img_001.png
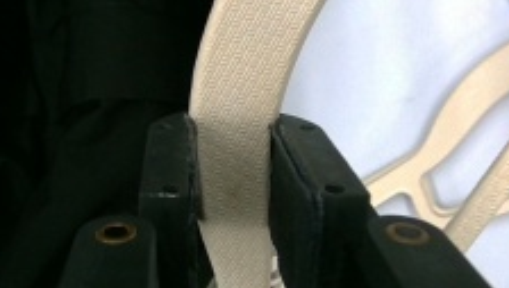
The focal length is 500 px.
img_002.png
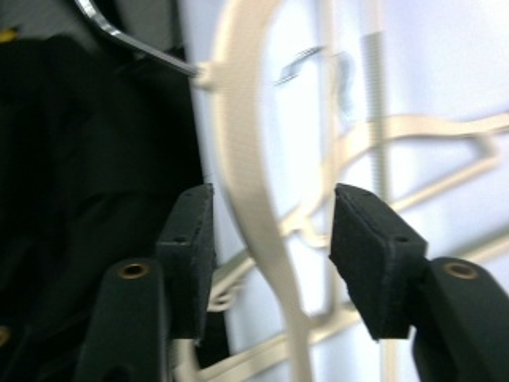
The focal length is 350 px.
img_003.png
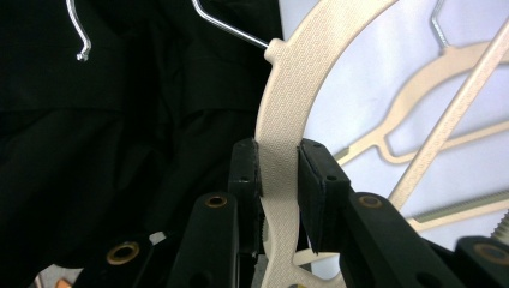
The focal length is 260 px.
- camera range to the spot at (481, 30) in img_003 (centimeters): 21
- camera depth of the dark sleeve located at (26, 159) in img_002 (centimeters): 33
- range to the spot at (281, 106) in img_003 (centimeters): 8
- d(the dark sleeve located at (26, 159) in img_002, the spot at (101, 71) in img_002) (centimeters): 12
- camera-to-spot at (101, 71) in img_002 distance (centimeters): 36
